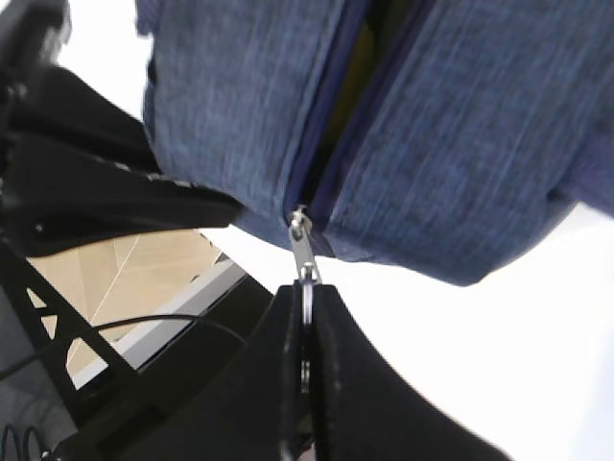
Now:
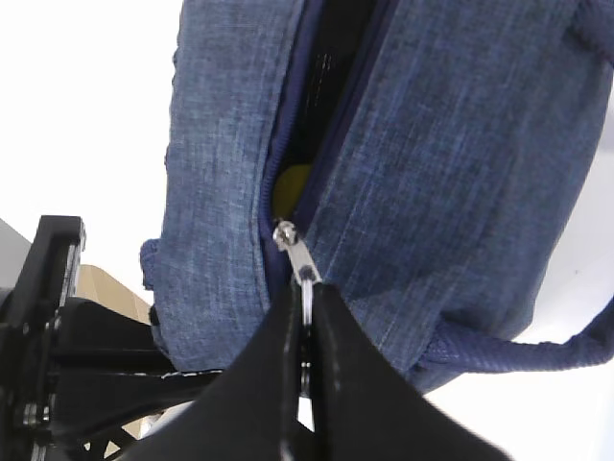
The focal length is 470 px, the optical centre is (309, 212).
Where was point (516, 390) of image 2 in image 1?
[508, 282]
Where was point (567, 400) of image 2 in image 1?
[560, 296]
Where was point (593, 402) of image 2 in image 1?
[587, 299]
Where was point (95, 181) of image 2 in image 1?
[84, 36]
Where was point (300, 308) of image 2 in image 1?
on the gripper
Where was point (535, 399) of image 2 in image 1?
[527, 292]
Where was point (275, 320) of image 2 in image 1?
on the gripper
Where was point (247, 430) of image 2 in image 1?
on the gripper
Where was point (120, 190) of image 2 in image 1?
[111, 48]
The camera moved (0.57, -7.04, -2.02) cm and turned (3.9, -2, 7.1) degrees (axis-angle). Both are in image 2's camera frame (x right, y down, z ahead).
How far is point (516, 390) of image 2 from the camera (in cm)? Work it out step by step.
In image 1: (508, 282)
Lens distortion: small
Corrected for the turn = (508, 282) rotated by (-3.9, 2, -7.1) degrees = (539, 289)
Shift in y = 289 - 390 = -101 px
Pixels from centre = 289 - 212 = 77 px
Depth = (focal length * move down - pixels from centre * move ahead) / shift = (470 * (-7.04) - 77 * (-2.02)) / (-101) = (-3308.8 - (-155.54)) / (-101) = -3153.26 / (-101) = 31.2 cm
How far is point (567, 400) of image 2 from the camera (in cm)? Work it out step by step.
In image 1: (560, 296)
Lens distortion: small
Corrected for the turn = (560, 296) rotated by (-3.9, 2, -7.1) degrees = (596, 297)
Shift in y = 297 - 400 = -103 px
Pixels from centre = 297 - 212 = 85 px
Depth = (focal length * move down - pixels from centre * move ahead) / shift = (470 * (-7.04) - 85 * (-2.02)) / (-103) = (-3308.8 - (-171.7)) / (-103) = -3137.1 / (-103) = 30.5 cm
